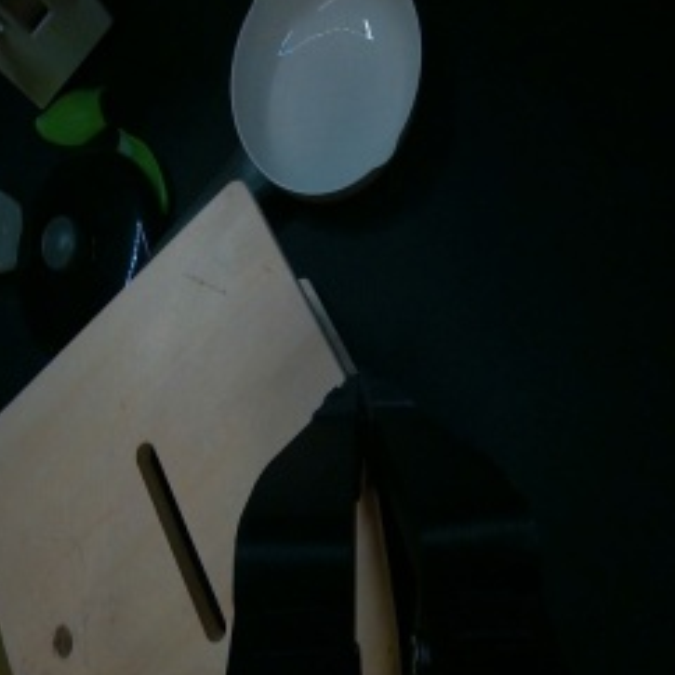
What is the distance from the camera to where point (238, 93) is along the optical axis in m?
0.298

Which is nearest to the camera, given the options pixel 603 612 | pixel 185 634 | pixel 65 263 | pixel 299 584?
pixel 299 584

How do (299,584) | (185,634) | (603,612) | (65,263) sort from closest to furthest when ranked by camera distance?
1. (299,584)
2. (185,634)
3. (603,612)
4. (65,263)

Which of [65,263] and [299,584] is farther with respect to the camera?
[65,263]

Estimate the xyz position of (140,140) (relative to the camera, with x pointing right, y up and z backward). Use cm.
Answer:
(-15.3, 11.5, -34.1)

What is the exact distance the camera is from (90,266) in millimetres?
322

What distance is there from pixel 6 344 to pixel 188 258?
0.844 ft

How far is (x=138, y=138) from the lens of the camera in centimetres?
34.1

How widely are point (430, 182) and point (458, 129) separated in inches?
1.27

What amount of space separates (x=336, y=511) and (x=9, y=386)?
0.358 m

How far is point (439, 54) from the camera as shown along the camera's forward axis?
0.297 metres

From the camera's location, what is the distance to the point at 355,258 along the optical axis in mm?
287

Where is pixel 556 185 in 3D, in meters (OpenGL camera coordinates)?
(0.133, 0.069, -0.266)

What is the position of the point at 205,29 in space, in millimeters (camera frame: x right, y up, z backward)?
(-104, 182, -344)

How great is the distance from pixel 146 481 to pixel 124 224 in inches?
8.01

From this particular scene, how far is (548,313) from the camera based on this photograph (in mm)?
256

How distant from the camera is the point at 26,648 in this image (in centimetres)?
16.8

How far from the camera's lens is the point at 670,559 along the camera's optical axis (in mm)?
224

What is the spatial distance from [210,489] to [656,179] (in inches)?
10.81

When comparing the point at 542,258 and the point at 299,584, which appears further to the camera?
the point at 542,258

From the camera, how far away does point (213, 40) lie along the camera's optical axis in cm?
34.1

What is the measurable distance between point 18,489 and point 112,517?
0.046 m

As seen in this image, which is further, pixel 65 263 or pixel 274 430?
pixel 65 263
